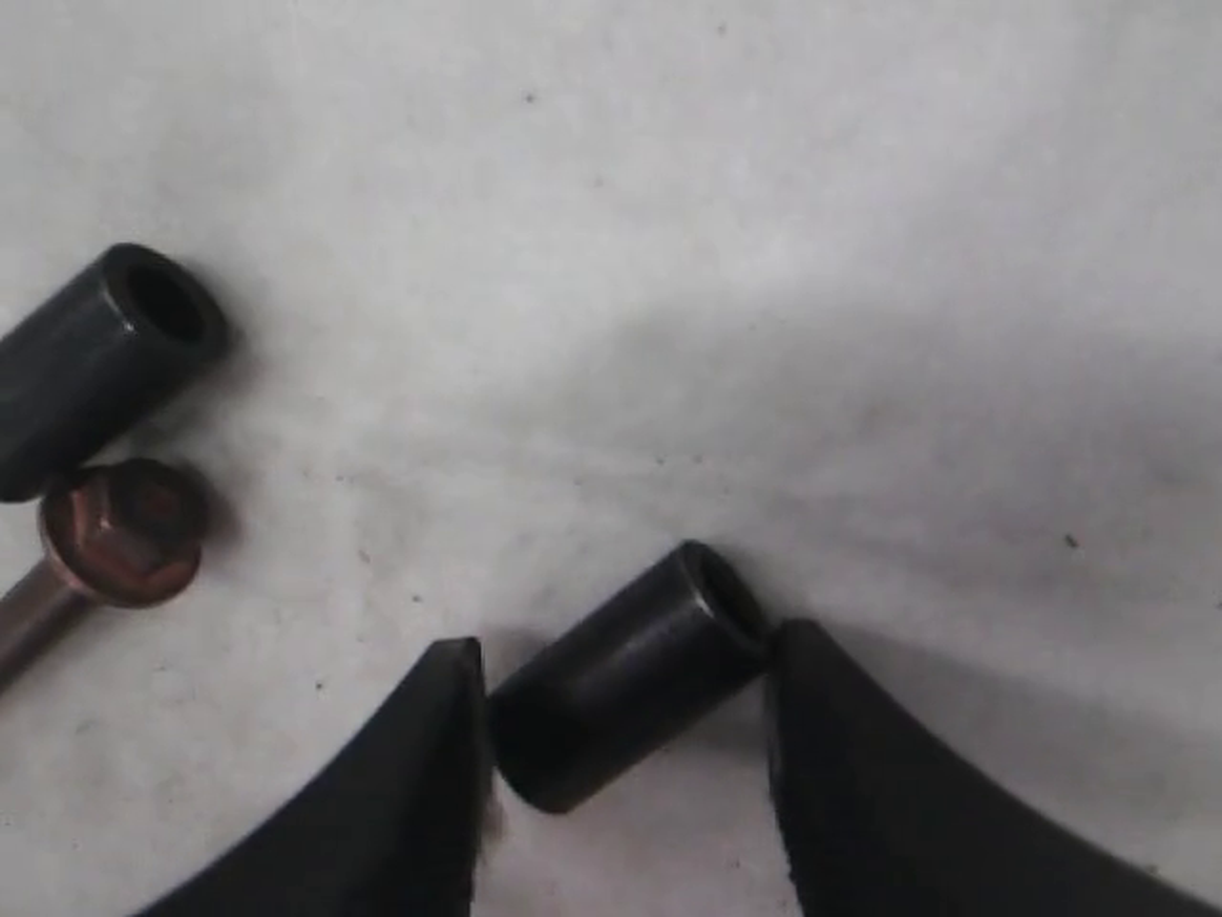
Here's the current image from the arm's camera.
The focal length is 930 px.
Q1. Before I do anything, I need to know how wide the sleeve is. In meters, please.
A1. Approximately 0.017 m

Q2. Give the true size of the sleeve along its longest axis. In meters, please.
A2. Approximately 0.036 m

